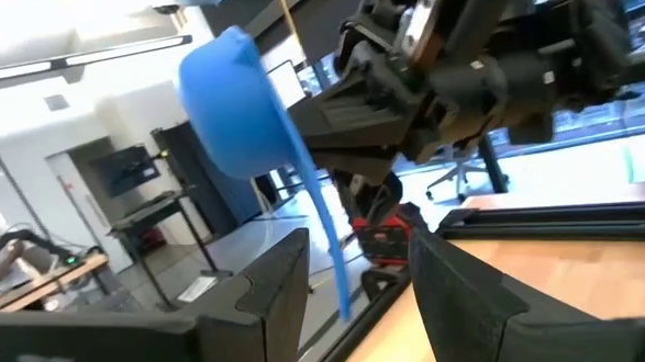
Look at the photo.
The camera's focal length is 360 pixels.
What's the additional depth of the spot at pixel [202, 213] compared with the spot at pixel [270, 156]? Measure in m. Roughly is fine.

It's 4.9 metres farther away.

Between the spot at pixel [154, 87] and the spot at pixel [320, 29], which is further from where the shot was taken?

The spot at pixel [154, 87] is further away.

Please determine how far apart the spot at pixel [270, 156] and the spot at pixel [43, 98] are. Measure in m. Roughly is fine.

roughly 5.4 metres

